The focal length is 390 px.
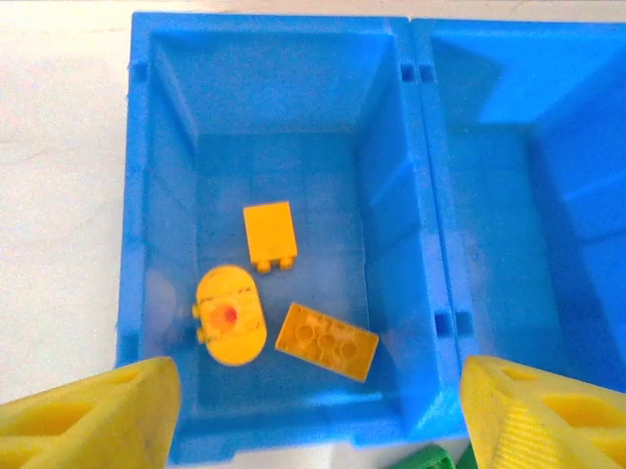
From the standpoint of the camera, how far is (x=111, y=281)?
0.277 metres

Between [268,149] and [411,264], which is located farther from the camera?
[268,149]

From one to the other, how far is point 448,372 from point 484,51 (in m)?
0.189

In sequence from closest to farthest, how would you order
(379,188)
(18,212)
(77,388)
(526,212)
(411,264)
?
(77,388) < (411,264) < (379,188) < (18,212) < (526,212)

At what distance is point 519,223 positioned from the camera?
0.315 metres

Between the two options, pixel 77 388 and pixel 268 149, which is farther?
pixel 268 149

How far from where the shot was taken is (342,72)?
24.2 centimetres

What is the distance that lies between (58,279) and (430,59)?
0.287 m

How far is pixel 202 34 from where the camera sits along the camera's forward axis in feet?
0.672

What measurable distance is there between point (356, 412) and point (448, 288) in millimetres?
107

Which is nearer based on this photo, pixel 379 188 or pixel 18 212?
pixel 379 188

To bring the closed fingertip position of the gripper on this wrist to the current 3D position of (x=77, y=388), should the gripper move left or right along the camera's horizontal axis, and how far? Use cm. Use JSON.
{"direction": "left", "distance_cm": 4.8}

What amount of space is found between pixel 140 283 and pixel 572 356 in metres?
0.307

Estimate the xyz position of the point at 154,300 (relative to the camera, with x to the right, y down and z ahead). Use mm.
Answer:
(-79, 33, 189)

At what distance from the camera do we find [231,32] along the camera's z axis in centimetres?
20.5

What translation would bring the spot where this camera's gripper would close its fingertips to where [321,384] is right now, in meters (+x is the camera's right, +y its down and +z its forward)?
(0.004, 0.072, 0.179)

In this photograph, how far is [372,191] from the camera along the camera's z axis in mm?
270

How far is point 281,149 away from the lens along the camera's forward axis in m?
0.306

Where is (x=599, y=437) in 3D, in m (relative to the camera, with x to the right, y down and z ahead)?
(0.043, 0.031, 0.058)

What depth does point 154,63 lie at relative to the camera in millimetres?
204

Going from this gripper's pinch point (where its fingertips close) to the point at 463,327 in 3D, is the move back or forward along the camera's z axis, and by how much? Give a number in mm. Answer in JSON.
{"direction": "forward", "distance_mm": 88}

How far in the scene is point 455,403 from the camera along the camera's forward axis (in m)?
0.181

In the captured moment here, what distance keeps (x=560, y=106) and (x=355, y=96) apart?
162 millimetres

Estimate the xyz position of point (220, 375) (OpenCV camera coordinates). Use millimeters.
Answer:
(-65, 99, 267)

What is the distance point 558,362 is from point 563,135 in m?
0.175

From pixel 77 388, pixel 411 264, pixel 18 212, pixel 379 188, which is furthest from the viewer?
pixel 18 212

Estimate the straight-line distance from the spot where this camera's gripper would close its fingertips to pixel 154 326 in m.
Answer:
0.124
